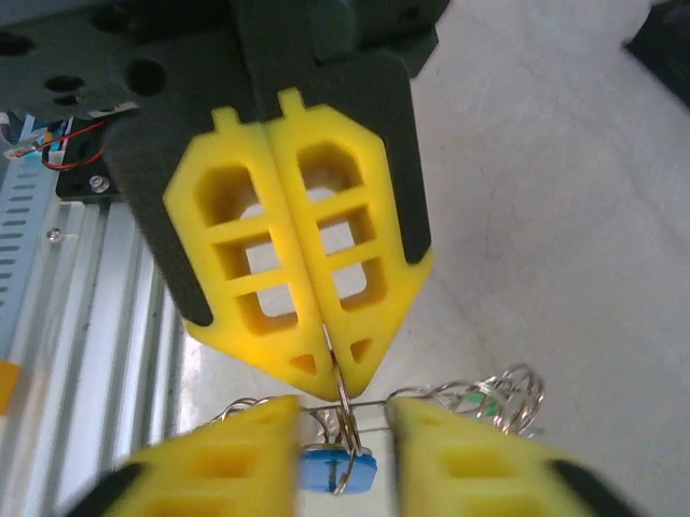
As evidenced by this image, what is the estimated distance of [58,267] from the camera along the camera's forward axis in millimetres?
306

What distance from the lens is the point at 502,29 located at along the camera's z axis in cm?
41.4

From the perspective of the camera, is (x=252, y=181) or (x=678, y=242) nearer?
(x=252, y=181)

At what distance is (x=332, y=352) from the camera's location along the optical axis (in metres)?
0.091

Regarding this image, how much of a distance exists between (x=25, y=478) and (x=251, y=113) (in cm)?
29.2

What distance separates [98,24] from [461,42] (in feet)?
1.347

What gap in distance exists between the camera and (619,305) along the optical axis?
29.7cm

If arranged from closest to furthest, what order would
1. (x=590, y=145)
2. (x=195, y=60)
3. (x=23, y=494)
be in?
1. (x=195, y=60)
2. (x=23, y=494)
3. (x=590, y=145)

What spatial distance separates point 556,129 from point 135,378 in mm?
383

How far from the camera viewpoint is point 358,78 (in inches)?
2.92

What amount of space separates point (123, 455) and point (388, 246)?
0.830ft

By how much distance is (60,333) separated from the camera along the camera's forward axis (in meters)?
0.287

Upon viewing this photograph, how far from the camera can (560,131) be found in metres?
0.361

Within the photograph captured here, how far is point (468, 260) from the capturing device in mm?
311

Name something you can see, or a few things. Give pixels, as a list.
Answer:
- blue key (340, 474)

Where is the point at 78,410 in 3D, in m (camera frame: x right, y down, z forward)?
(-0.167, 0.096, 0.267)

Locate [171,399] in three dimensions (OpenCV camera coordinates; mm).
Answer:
(-108, 90, 271)

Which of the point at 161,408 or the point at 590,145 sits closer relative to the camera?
the point at 161,408
